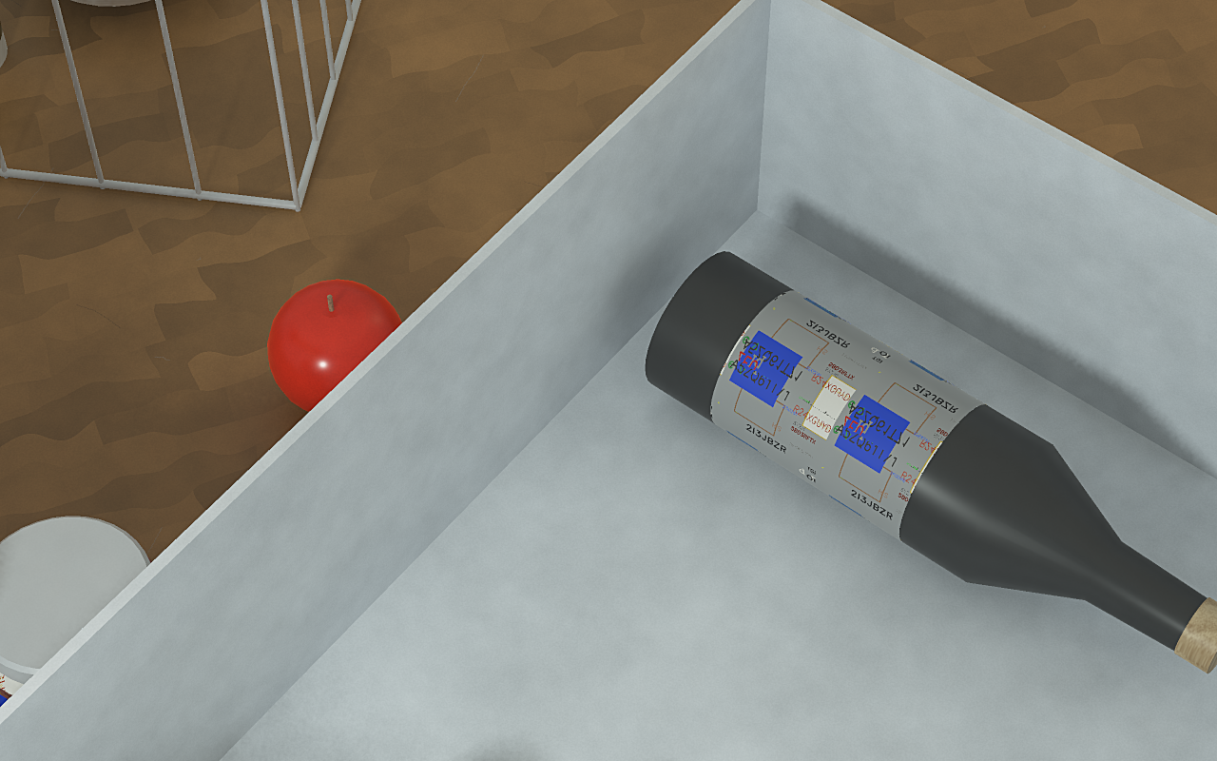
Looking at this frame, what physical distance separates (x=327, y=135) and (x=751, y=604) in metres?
0.37

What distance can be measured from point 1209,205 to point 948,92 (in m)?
0.24

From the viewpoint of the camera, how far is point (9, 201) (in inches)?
52.89

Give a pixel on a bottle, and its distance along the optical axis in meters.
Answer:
(907, 451), 1.157 meters

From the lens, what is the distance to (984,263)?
48.69 inches

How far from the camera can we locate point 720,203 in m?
1.29

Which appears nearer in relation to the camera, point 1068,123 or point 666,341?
point 666,341

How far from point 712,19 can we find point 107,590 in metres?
0.53

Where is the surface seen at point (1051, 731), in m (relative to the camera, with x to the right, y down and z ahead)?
(0.202, 0.161, 1.150)

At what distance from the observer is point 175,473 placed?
4.067ft

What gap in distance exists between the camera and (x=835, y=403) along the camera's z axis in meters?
1.17

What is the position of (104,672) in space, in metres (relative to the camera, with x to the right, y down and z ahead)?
(-0.203, 0.117, 1.012)

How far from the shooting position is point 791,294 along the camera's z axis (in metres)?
1.21

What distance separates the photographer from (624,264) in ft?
4.03

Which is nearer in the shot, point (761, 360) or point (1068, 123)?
point (761, 360)

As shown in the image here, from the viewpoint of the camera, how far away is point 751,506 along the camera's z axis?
4.012 ft

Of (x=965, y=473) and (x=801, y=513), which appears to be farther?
(x=801, y=513)

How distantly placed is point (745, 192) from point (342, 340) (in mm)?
235
